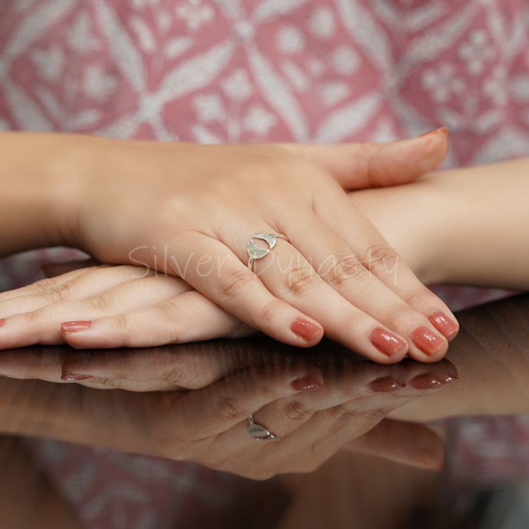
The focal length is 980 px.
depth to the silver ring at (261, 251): 16 in
